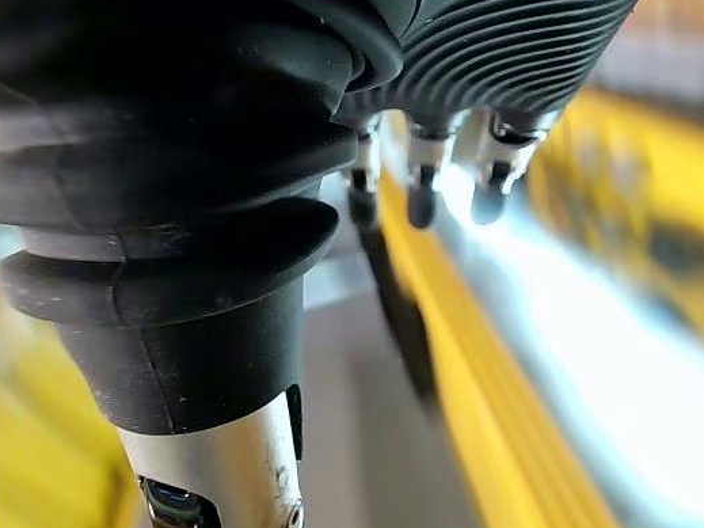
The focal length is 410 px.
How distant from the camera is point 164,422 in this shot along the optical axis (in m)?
0.071

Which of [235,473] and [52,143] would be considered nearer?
[52,143]

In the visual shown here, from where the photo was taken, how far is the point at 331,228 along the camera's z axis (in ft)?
0.232

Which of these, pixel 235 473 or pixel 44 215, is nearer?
pixel 44 215

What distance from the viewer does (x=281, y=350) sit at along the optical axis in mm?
76

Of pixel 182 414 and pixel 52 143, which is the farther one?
pixel 182 414

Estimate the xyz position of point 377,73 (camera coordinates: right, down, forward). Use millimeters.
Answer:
(5, -34, 74)

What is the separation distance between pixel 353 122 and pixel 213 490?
102mm

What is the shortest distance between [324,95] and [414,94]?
0.164 ft

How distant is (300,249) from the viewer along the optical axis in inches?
2.54

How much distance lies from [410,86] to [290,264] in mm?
61

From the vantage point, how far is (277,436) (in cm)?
8.2

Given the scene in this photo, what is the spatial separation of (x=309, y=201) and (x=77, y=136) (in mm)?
33

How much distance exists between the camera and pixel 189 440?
0.240 ft

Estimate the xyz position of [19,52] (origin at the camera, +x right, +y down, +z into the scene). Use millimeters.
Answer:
(-34, -21, 42)

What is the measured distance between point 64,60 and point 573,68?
96 millimetres

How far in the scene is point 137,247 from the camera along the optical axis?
57 millimetres

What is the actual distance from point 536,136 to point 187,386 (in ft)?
0.439

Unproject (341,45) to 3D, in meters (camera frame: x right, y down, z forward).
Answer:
(-0.001, -0.031, 0.059)

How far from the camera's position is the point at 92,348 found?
0.217 ft

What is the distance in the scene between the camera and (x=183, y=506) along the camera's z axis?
78 mm
